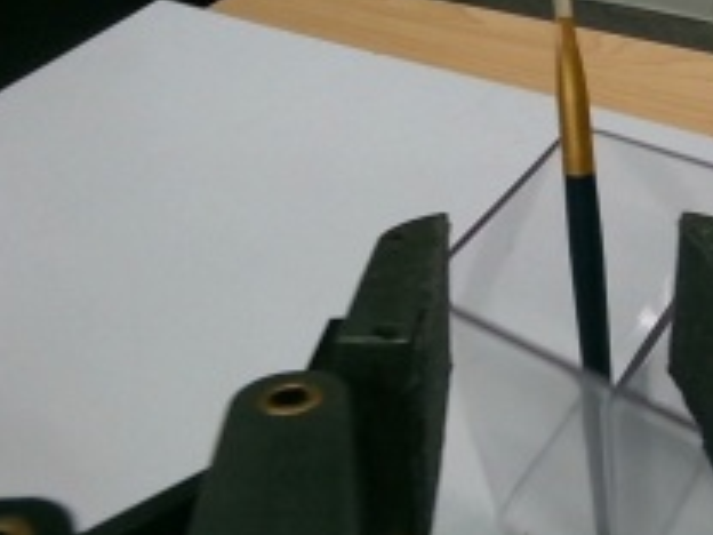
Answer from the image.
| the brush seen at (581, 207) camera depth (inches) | 4.9 |
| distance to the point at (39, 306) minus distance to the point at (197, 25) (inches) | -6.3 |
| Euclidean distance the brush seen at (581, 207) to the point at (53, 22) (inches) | 46.7 |
